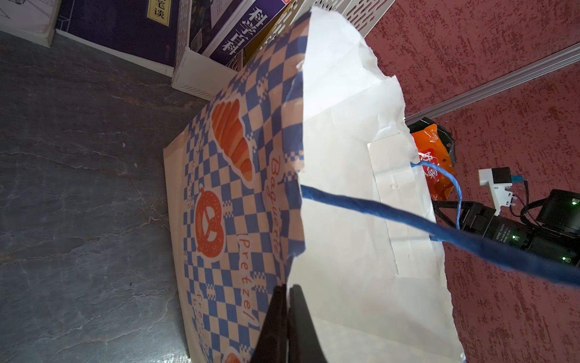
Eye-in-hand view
Compute the depth of the point at (x=485, y=306) in camera coordinates.
[A] 0.63 m [B] 1.33 m

A

As seen in the photo, which lies farther from the camera: the point at (x=448, y=72) or the point at (x=86, y=78)?
[A] the point at (x=86, y=78) [B] the point at (x=448, y=72)

B

What's the depth to the point at (x=522, y=66)?
[A] 0.64 m [B] 0.12 m [C] 0.37 m [D] 0.21 m

A

The point at (x=182, y=256) vs the point at (x=213, y=280): how much deeper into the scene is the first?
[A] 0.03 m [B] 0.02 m [C] 0.01 m [D] 0.06 m

D

